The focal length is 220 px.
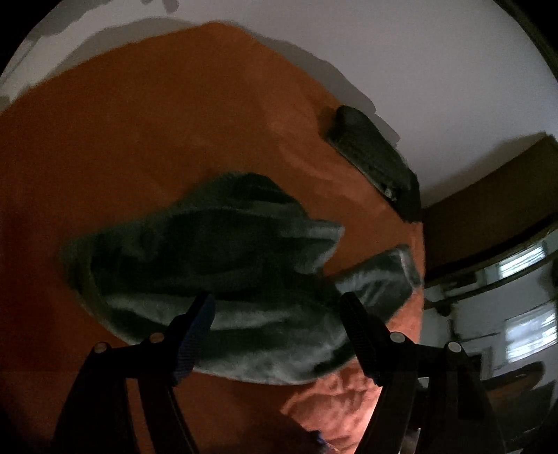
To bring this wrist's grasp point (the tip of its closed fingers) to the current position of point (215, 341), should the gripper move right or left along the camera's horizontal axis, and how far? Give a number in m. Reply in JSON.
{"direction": "left", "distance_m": 0.076}

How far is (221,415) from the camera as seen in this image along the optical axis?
0.232m

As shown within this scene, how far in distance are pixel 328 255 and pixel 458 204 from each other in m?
1.411

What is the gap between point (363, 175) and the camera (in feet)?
2.239

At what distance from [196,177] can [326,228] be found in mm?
251

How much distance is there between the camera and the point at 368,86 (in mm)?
891

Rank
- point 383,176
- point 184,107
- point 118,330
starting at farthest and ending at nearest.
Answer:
point 383,176 > point 184,107 > point 118,330

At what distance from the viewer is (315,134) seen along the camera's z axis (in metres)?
0.625

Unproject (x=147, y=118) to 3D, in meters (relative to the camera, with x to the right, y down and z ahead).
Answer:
(-0.268, -0.244, 0.336)

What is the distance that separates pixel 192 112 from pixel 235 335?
457 millimetres

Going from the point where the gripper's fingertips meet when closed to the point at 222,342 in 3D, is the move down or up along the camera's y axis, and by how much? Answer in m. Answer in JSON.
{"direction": "down", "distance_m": 0.097}

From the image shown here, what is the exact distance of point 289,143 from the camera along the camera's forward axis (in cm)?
54.0

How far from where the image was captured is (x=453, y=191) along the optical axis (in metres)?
1.180

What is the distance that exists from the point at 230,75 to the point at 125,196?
515 mm

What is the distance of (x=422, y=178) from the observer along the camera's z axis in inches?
48.15

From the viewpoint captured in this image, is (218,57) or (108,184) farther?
(218,57)

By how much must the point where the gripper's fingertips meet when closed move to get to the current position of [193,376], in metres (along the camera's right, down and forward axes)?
(-0.118, 0.165, 0.110)

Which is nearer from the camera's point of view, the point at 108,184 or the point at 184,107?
the point at 108,184

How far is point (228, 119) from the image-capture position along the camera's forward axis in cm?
45.5

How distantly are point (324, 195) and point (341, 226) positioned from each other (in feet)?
0.494

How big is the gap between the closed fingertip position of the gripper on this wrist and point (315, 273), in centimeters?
22.3

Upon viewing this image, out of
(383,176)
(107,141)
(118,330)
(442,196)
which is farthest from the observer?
(442,196)

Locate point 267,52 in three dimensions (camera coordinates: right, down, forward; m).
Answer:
(-0.042, -0.854, 0.729)

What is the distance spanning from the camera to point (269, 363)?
257 millimetres

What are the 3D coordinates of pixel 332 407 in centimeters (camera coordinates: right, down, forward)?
(11.4, 34.8, 32.3)

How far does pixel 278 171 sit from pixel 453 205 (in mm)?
1414
